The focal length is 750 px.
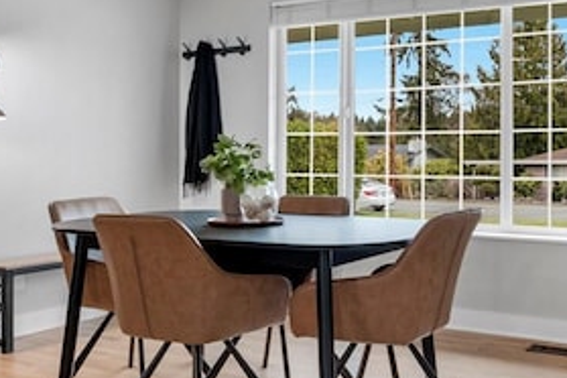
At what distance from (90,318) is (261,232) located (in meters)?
2.56

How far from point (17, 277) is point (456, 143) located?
2.73m

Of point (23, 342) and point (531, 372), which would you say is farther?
point (23, 342)

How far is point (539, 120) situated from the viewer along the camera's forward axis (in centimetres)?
423

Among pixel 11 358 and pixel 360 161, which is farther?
pixel 360 161

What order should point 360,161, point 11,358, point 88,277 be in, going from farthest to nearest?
point 360,161 > point 11,358 > point 88,277

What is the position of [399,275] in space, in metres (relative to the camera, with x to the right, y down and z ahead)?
(0.39, 0.29, 2.47)

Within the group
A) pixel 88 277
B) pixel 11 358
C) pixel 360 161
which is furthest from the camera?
pixel 360 161

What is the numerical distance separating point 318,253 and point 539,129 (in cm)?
233

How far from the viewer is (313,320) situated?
2635 millimetres

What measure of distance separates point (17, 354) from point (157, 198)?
174 centimetres

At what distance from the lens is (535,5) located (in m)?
4.22

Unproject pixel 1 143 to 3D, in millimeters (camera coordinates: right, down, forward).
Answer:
(-1619, -264, 4577)

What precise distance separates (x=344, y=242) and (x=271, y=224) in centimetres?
69

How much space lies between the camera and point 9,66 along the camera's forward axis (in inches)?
182

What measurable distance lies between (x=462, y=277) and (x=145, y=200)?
2365 mm

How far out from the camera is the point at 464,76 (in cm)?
451

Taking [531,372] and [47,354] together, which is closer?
[531,372]

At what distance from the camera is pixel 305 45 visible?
520cm

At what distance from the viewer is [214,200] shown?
18.3 feet

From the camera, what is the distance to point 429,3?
450cm

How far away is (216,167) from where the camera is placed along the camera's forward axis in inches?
120

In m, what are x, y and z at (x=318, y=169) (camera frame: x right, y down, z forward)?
(0.24, -0.13, 5.14)
